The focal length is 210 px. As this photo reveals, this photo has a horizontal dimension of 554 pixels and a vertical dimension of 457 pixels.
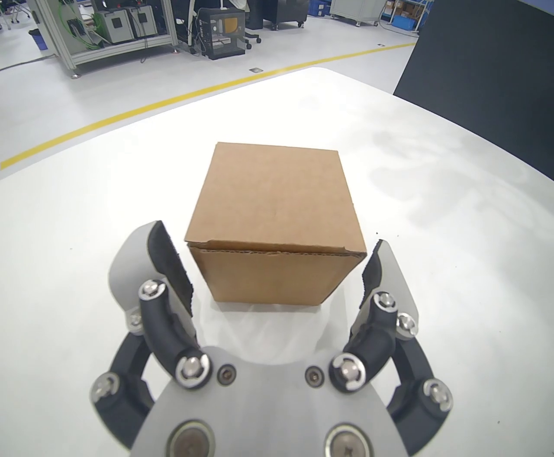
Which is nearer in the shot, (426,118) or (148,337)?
(148,337)

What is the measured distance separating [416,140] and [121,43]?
293.2 centimetres

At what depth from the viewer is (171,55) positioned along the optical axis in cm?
221.2

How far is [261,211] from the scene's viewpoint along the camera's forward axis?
0.341ft

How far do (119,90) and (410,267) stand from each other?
2388 millimetres

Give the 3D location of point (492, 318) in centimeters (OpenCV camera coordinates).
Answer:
(18.9, 7.5, 15.9)

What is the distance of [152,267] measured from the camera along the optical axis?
8.9cm

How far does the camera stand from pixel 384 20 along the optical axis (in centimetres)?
431.7

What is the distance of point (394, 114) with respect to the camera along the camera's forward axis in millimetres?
351

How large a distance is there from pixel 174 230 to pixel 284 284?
12.6 centimetres

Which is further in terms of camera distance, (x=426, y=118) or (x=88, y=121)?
(x=88, y=121)

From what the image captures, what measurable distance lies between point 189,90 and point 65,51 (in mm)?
1256

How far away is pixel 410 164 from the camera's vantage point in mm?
273

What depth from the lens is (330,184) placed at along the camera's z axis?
119 mm

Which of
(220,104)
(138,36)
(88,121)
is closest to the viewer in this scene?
(220,104)

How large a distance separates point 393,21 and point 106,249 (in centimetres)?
683.8

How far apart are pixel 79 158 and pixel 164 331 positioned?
11.67 inches

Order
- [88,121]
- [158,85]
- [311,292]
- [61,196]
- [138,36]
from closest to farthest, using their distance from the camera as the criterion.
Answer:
[311,292] < [61,196] < [88,121] < [158,85] < [138,36]

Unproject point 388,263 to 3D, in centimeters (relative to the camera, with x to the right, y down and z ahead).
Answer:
(5.9, 1.7, 10.2)

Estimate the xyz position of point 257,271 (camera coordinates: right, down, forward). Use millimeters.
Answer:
(-7, 22, 112)

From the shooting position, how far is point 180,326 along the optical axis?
0.245 ft

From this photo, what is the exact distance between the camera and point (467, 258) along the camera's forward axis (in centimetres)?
19.3

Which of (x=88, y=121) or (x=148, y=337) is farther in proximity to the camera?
(x=88, y=121)
